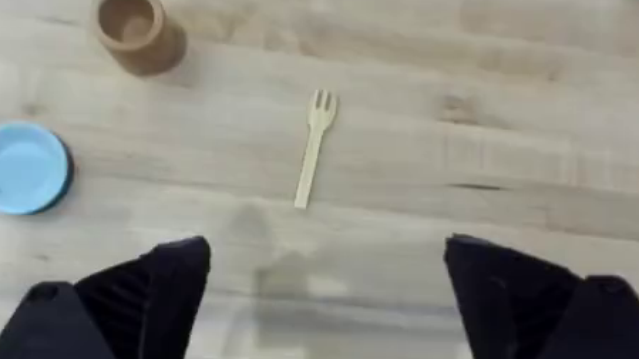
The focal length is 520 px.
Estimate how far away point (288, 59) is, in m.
0.480
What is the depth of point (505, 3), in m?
0.505
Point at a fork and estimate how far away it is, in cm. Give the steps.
Location: (315, 147)
Edge pixels: (293, 202), (328, 90)
Apparent span = sqrt((328 - 293)^2 + (202 - 90)^2) = 117 px
Physical span ≈ 10.8 cm
Distance from the camera = focal length * physical span / apparent span = 520 * 10.8 / 117 = 48.0 cm
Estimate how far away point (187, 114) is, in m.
0.467
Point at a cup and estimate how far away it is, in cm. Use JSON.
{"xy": [135, 29], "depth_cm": 44.9}
